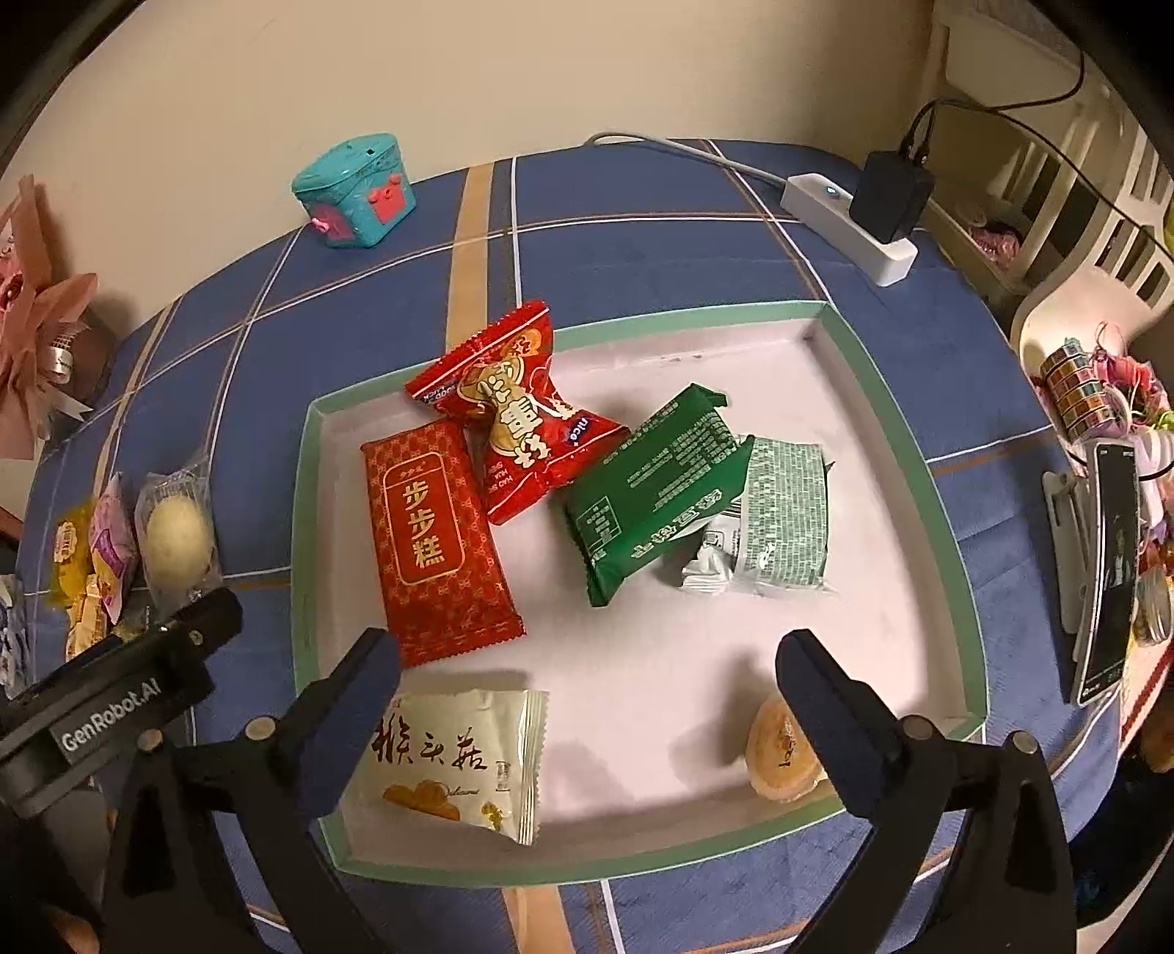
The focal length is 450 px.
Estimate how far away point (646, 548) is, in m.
0.161
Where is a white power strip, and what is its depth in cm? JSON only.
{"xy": [813, 197], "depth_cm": 25.5}
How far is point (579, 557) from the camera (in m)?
0.194
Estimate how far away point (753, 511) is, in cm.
16.6
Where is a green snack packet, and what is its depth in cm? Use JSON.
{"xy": [679, 472], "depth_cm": 15.0}
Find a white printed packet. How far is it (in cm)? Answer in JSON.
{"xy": [462, 756], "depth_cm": 14.9}
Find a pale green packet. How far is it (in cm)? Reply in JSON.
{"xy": [764, 544], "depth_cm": 16.0}
